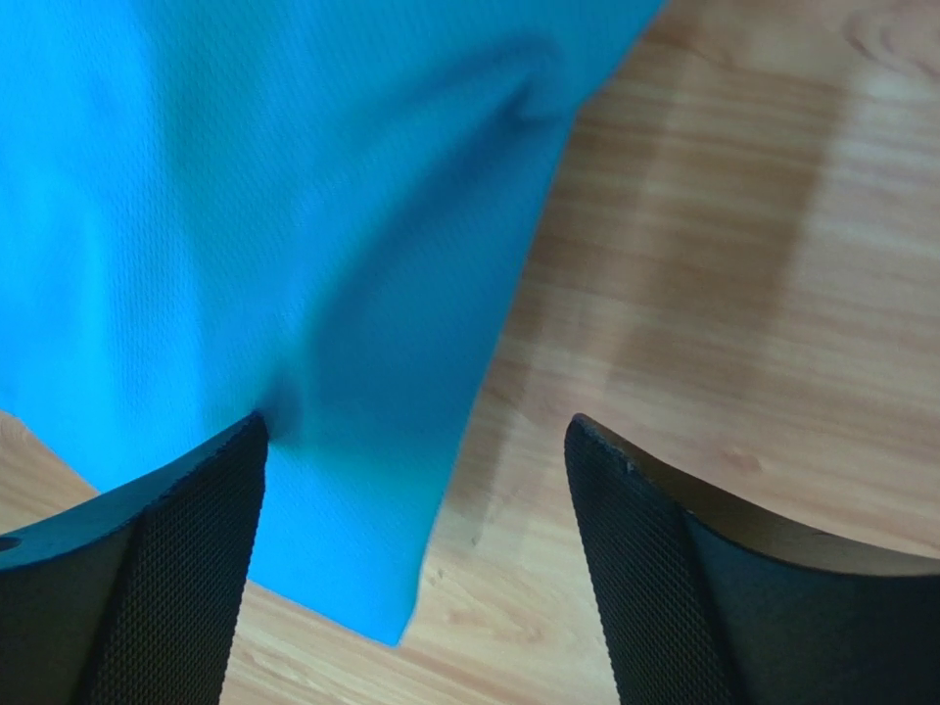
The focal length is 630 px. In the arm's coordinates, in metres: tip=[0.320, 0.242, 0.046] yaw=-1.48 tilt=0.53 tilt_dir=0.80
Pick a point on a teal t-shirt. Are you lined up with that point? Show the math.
Teal t-shirt: at (170, 221)
Going straight down, the gripper lands at: (426, 412)
Error right in the picture ~ -0.055 m
Error up in the picture ~ 0.046 m
Picture right, in the arm's axes = (cos(yaw), sin(yaw)) = (cos(-1.48), sin(-1.48)) = (0.091, -0.996)
Picture up, in the arm's axes = (-sin(yaw), cos(yaw)) = (0.996, 0.091)
Move = error right * picture right + error up * picture up = -0.055 * (0.091, -0.996) + 0.046 * (0.996, 0.091) = (0.041, 0.059) m
New position = tip + move = (0.320, 0.242) + (0.041, 0.059) = (0.361, 0.301) m
Distance to move = sqrt(0.041**2 + 0.059**2) = 0.072 m
Lined up (within 0.02 m)? 0.072 >= 0.02, so no
